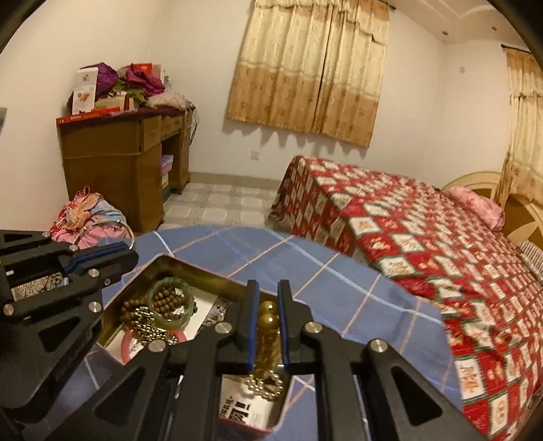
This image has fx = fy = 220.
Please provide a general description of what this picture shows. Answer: A black gripper is positioned over an open box of beaded jewellery on a blue surface, in a bedroom with a patterned red bedspread, pale curtains and a wooden cabinet.
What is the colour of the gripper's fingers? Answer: Black
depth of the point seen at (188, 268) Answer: 0.8 ft
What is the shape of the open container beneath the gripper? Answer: Rectangular
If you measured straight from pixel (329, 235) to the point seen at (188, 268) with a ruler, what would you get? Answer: 1.9 ft
